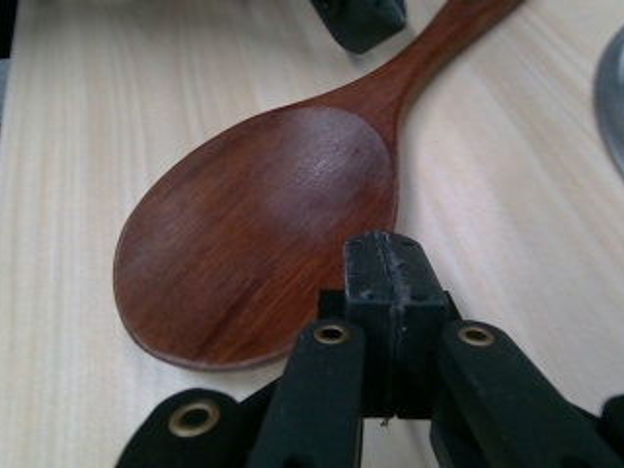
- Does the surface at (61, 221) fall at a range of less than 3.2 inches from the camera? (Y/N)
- N
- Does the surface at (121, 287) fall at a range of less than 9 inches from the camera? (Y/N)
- Y
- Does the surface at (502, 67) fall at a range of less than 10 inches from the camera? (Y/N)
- Y
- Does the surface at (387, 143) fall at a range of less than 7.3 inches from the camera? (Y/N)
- Y
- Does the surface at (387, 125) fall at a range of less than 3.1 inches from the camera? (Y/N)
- N
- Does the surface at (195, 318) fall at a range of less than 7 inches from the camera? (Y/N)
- Y
